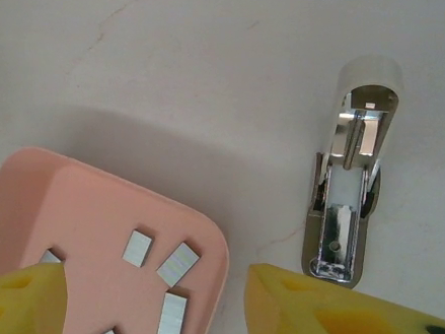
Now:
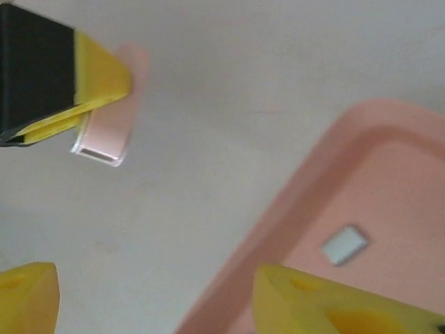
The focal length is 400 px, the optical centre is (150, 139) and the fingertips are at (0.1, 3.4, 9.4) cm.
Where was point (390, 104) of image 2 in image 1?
[37, 149]
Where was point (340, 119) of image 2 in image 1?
[3, 169]
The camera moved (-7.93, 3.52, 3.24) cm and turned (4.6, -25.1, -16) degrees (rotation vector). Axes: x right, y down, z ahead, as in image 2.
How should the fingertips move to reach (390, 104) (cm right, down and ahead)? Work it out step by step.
Match in image 1: (37, 149)
Lens distortion: small
Corrected for the turn = (37, 149) rotated by (-4.6, 25.1, 16) degrees = (211, 174)
Disparity in x = 211 - 390 = -179 px
Pixels from centre = 211 - 150 = 61 px
Depth = (focal length * move right - pixels from centre * move ahead) / disparity = (400 * (-7.93) - 61 * 3.24) / (-179) = (-3172 - 197.64) / (-179) = -3369.64 / (-179) = 18.8 cm
Right of the camera ≈ 11.5 cm
Down from the camera ≈ -1.7 cm
From the fingertips = (right, down, depth) - fingertips = (11.5, -1.7, 18.8) - (0.1, 3.4, 9.4) = (11.4, -5.1, 9.4) cm
Between the fingers? no
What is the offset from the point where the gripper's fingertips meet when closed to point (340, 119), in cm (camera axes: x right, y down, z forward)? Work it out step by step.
Match in image 1: (3, 169)
Lens distortion: small
Corrected for the turn = (3, 169) rotated by (-4.6, 25.1, 16) degrees = (175, 183)
Disparity in x = 175 - 340 = -165 px
Pixels from centre = 175 - 150 = 25 px
Depth = (focal length * move right - pixels from centre * move ahead) / disparity = (400 * (-7.93) - 25 * 3.24) / (-165) = (-3172 - 81) / (-165) = -3253 / (-165) = 19.7 cm
Right of the camera = (x - centre x) * depth / focal length = (340 - 150) * 19.7 / 400 = 9.4 cm
Down from the camera = (y - centre y) * depth / focal length = (119 - 139) * 19.7 / 400 = -1.0 cm
From the fingertips = (right, down, depth) - fingertips = (9.4, -1.0, 19.7) - (0.1, 3.4, 9.4) = (9.3, -4.4, 10.3) cm
Between the fingers? no
